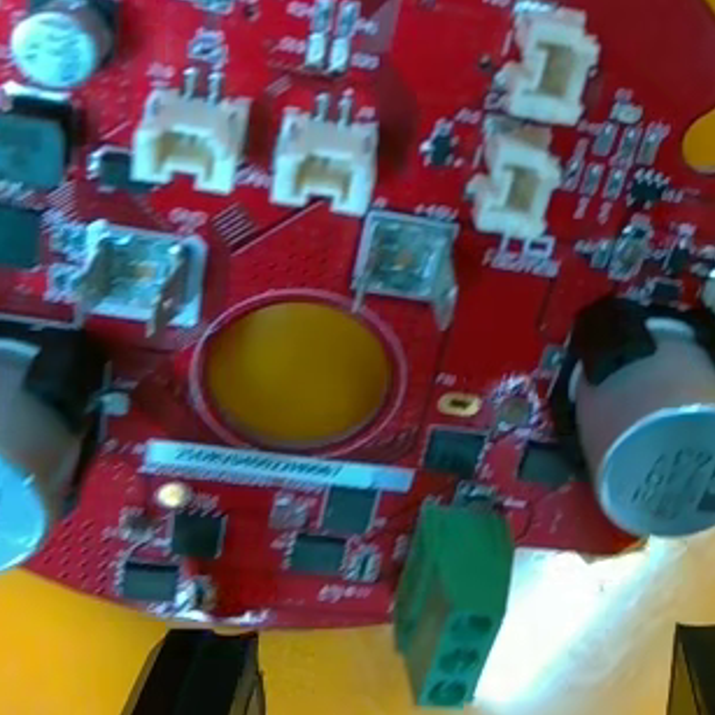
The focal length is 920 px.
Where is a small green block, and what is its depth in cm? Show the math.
Position in the image: (452, 623)
Opposite edges: (425, 706), (478, 491)
Span in pixels = sqrt((478 - 425)**2 + (706 - 491)**2) = 221 px
Physical span ~ 2.3 cm
Depth = focal length * physical span / span in pixels = 920 * 2.3 / 221 = 9.6 cm
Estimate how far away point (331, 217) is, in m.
0.085
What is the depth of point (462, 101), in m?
0.082
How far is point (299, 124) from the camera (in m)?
0.078
